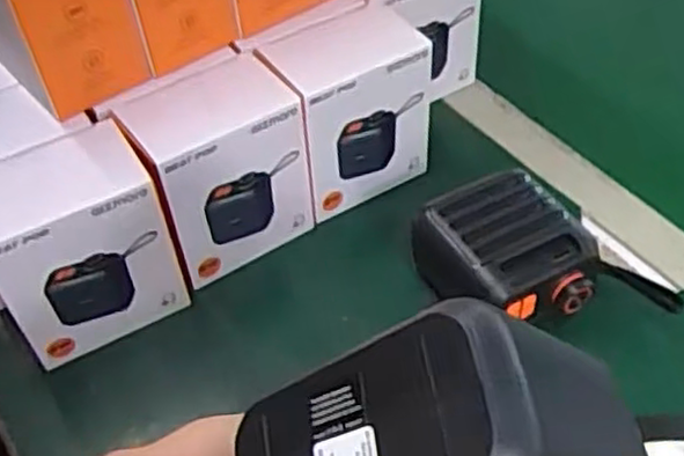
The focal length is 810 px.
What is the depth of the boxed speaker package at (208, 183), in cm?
52.2
